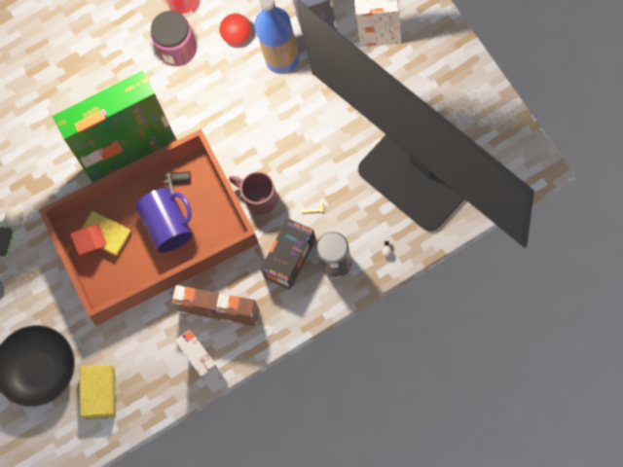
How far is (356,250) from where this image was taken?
3.508m

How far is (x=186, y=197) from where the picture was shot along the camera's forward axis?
140.59 inches

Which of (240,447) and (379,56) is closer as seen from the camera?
(379,56)

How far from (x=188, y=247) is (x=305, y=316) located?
0.290 metres

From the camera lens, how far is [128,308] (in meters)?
3.509

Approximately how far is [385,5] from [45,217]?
83.2 cm

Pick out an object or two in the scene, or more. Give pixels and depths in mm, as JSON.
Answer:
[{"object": "box", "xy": [201, 361], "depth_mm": 3293}, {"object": "sponge", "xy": [97, 391], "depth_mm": 3434}]

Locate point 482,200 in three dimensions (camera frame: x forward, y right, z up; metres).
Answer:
(3.318, 0.336, 0.064)

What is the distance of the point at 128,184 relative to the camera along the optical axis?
3590 mm

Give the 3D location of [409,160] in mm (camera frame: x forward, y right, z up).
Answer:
(3544, 206, 155)

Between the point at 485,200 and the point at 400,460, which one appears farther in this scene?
the point at 400,460

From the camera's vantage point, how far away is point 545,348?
13.793 feet

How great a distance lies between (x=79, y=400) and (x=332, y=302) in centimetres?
55.8

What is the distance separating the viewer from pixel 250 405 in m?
4.228

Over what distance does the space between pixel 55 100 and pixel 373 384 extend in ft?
3.674

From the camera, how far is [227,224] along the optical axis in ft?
11.632

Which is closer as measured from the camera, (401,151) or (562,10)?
(401,151)

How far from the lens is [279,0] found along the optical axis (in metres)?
3.687
